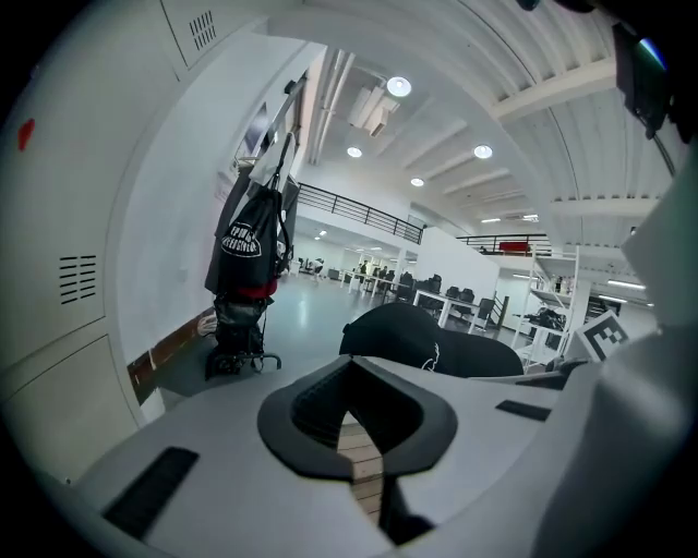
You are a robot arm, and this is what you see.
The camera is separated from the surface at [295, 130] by 367.6 centimetres.
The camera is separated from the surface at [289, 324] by 190.8 centimetres.
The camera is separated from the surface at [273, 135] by 208.6 centimetres.
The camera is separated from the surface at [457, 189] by 614.0 centimetres.
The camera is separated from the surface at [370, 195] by 648.4 centimetres.
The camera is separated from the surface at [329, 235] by 711.9 centimetres.
